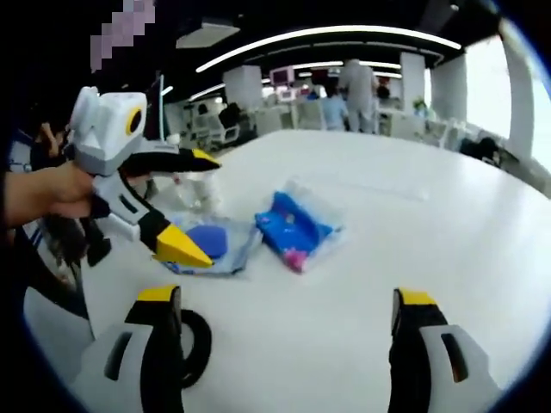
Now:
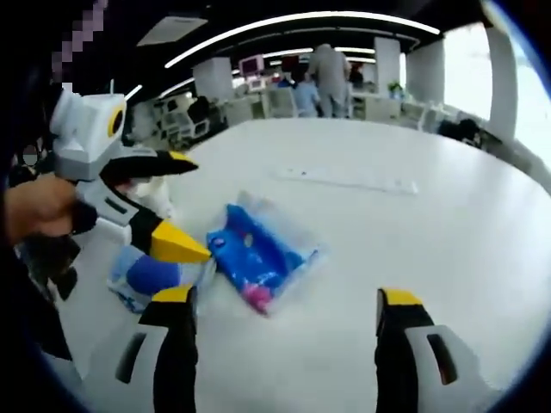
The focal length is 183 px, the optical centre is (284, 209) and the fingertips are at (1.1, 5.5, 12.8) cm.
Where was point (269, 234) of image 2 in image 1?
[308, 213]
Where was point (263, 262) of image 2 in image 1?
[300, 234]
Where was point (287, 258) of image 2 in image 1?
[320, 230]
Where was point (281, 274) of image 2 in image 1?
[313, 243]
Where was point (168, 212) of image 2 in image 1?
[218, 197]
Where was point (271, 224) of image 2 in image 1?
[310, 205]
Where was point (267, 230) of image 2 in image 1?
[306, 210]
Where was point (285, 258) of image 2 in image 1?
[318, 230]
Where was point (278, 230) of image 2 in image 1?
[316, 209]
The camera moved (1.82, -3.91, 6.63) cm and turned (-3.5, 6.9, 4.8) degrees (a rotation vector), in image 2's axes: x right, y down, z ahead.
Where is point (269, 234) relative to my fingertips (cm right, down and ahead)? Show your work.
Same point in image 1: (308, 213)
Lens distortion: small
Corrected for the turn = (308, 213) rotated by (3.5, -6.9, -4.8) degrees = (286, 201)
Shift in y = 201 - 234 = -33 px
Pixels from centre = 201 - 209 = -8 px
Depth = (focal length * move down - pixels from centre * move ahead) / shift = (183 * (-3.91) - (-8) * 6.63) / (-33) = (-715.53 - (-53.04)) / (-33) = -662.49 / (-33) = 20.1 cm
Right of the camera = (x - centre x) * depth / focal length = (269 - 284) * 20.1 / 183 = -1.6 cm
Down from the camera = (y - centre y) * depth / focal length = (234 - 209) * 20.1 / 183 = 2.7 cm
From the fingertips = (right, down, depth) - fingertips = (-1.6, 2.7, 20.1) - (1.1, 5.5, 12.8) = (-2.7, -2.8, 7.3) cm
Is that point where the fingertips would close? no
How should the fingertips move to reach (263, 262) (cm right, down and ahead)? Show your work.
Same point in image 1: (300, 234)
Lens distortion: small
Corrected for the turn = (300, 234) rotated by (3.5, -6.9, -4.8) degrees = (279, 222)
Shift in y = 222 - 262 = -40 px
Pixels from centre = 222 - 209 = 13 px
Depth = (focal length * move down - pixels from centre * move ahead) / shift = (183 * (-3.91) - 13 * 6.63) / (-40) = (-715.53 - 86.19) / (-40) = -801.72 / (-40) = 20.0 cm
Right of the camera ≈ -2.3 cm
Down from the camera ≈ 6.1 cm
From the fingertips = (right, down, depth) - fingertips = (-2.3, 6.1, 20.0) - (1.1, 5.5, 12.8) = (-3.4, 0.6, 7.2) cm
Is that point where the fingertips would close? no
